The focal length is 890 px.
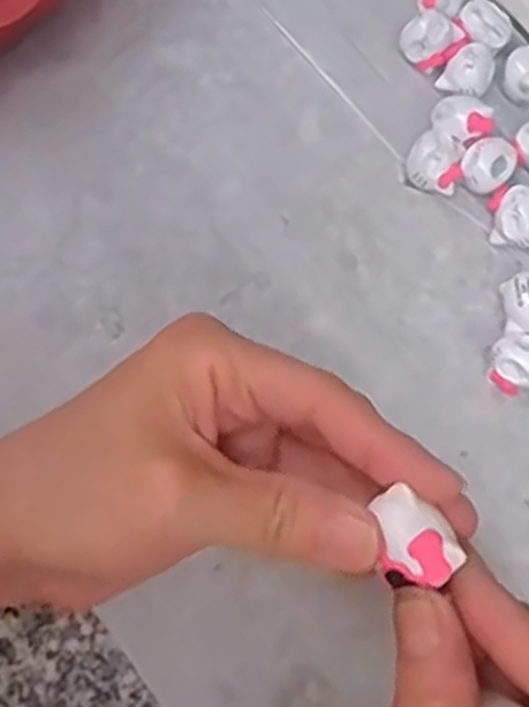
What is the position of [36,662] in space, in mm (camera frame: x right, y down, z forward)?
(-82, 109, 347)

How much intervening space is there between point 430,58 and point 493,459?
175 millimetres

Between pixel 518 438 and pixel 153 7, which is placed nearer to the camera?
pixel 518 438

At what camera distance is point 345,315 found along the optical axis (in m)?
0.371

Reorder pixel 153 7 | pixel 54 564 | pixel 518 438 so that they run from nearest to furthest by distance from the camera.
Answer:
pixel 54 564, pixel 518 438, pixel 153 7

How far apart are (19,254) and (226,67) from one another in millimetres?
124

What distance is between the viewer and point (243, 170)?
383 millimetres

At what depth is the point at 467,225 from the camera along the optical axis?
1.238 feet

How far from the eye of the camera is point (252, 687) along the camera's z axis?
1.121 ft

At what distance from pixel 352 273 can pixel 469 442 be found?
8.2 cm

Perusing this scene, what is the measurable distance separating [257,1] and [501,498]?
0.243 metres

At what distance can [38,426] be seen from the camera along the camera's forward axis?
252mm

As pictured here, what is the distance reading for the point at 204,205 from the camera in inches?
14.83

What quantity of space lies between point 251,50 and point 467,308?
15.3 centimetres

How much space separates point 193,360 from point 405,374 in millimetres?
144

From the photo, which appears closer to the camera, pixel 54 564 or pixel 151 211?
pixel 54 564

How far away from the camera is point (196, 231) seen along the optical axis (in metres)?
0.374

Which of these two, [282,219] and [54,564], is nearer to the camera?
[54,564]

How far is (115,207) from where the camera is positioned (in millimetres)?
379

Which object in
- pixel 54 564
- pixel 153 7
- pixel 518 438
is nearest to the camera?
pixel 54 564

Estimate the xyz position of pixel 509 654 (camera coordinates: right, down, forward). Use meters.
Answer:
(0.058, 0.069, 0.223)

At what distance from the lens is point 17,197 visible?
38.2cm

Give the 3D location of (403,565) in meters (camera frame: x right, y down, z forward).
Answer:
(0.035, 0.052, 0.233)
